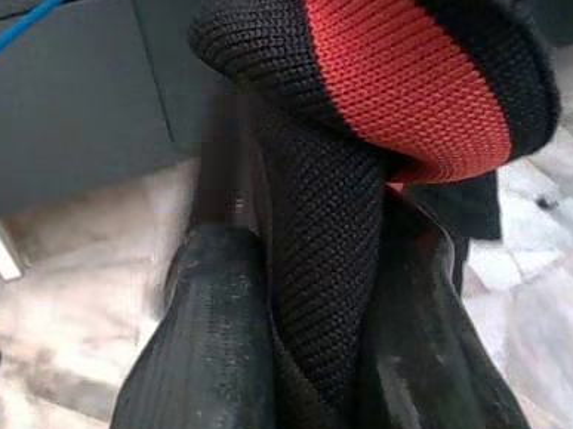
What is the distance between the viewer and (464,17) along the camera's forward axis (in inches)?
2.27

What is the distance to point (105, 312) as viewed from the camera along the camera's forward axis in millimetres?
1068

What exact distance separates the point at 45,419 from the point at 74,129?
1.510ft

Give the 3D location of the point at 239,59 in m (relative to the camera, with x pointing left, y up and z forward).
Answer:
(0.005, 0.017, 0.065)

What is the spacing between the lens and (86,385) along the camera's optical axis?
0.961 m

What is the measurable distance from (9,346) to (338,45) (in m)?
1.124

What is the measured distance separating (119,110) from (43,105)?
11.0cm

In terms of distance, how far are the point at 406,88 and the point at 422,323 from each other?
0.024m

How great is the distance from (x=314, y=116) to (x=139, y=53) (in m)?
0.850

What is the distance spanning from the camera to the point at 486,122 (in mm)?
62

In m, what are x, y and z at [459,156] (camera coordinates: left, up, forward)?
(-0.018, 0.006, 0.064)

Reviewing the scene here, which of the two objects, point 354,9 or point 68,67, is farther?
point 68,67

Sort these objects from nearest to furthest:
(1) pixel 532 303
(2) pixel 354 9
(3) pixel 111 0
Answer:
(2) pixel 354 9, (3) pixel 111 0, (1) pixel 532 303

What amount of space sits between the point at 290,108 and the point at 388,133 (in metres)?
0.011

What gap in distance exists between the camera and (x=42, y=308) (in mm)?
1093

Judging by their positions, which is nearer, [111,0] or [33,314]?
[111,0]

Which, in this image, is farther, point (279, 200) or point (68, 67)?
point (68, 67)

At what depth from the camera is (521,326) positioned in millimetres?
961

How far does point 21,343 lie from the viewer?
1.038m

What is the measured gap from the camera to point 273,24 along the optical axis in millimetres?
63

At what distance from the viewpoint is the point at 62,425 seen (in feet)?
3.002

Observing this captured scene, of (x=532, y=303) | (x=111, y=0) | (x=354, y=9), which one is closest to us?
(x=354, y=9)

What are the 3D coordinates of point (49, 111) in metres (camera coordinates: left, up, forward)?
(0.353, 0.153, 0.870)
